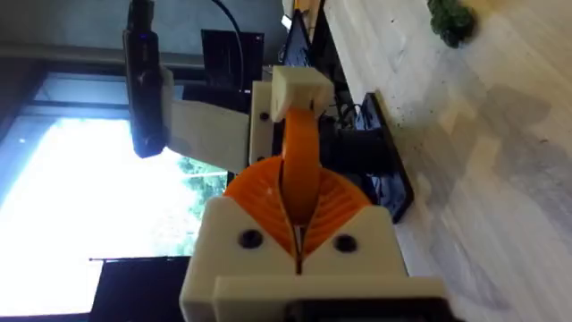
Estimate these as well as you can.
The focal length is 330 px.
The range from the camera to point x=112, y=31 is 2.90 m.
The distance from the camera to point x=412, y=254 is 0.38 m.
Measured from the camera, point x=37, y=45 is 2.93 m away.
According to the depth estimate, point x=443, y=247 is 0.33 m from the camera.
